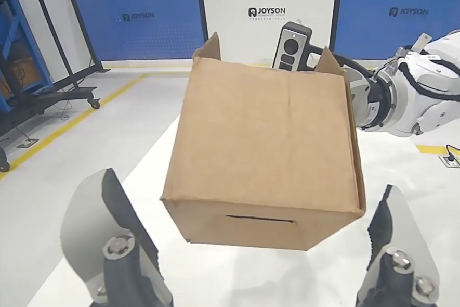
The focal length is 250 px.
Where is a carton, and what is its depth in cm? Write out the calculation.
Position in the image: (264, 149)
Endpoints: (171, 155), (358, 149)
Apparent size = √((358 − 171)² + (155 − 149)²) = 187 px
Physical size ≈ 7.8 cm
Distance from the camera = focal length × physical size ÷ apparent size = 250 × 7.8 ÷ 187 = 10.4 cm
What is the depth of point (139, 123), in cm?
204.1
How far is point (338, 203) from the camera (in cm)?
9.6
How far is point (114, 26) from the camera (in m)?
2.915
